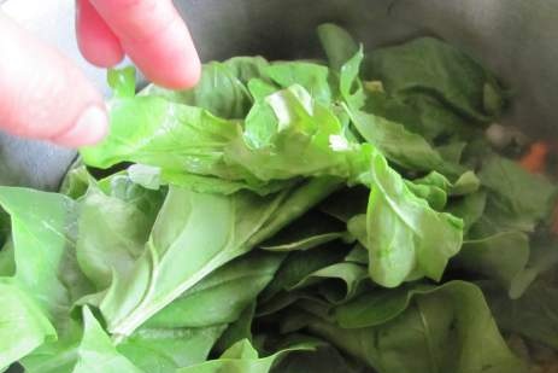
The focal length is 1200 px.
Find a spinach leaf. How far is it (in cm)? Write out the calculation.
Location: (183, 252)
Edges: (106, 320), (282, 194)
Apparent size = √((282 − 106)² + (320 − 194)²) = 216 px
Real size ≈ 5.5 cm
Depth = focal length × real size ÷ apparent size = 1200 × 5.5 ÷ 216 = 30.6 cm
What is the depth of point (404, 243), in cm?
29.9
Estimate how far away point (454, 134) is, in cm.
36.4
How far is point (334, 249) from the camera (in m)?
0.327
